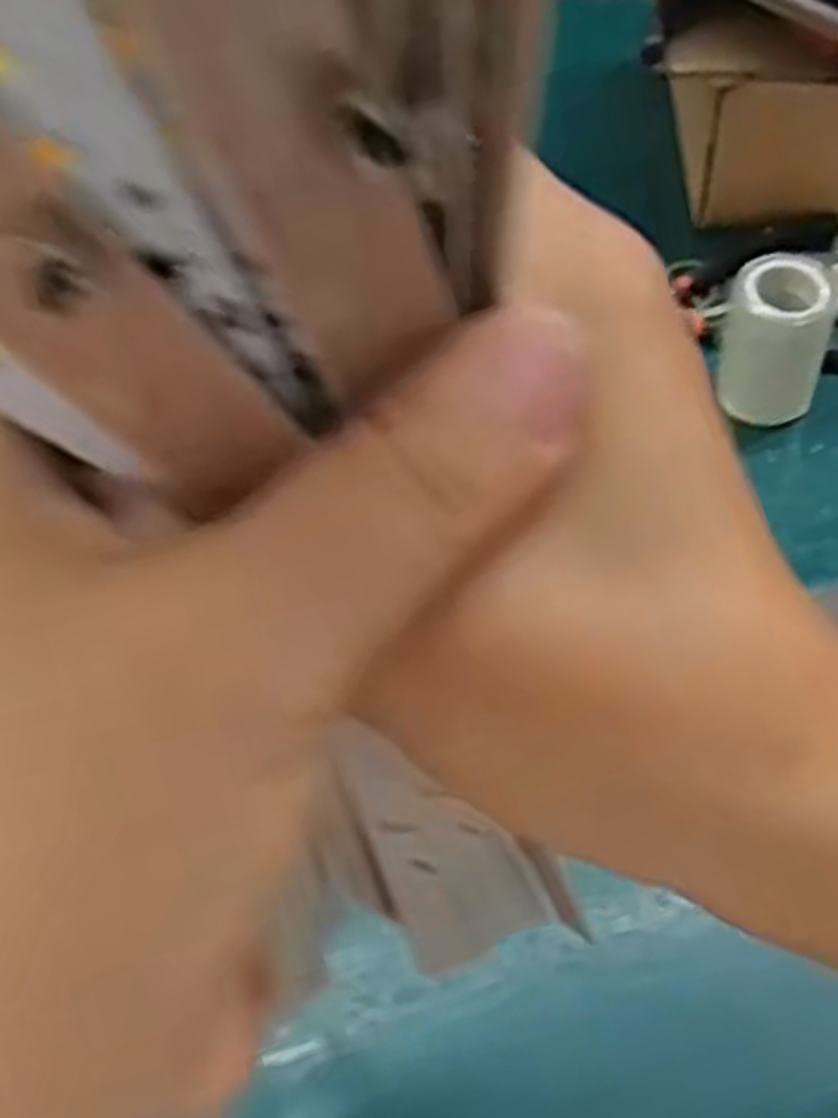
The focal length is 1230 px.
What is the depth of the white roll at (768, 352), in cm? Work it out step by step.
Edge pixels: (792, 254), (756, 428)
Physical span ~ 8.1 cm
Span in the image = sqrt((792 - 756)**2 + (428 - 254)**2) = 178 px
Depth = focal length * physical span / span in the image = 1230 * 8.1 / 178 = 56.0 cm
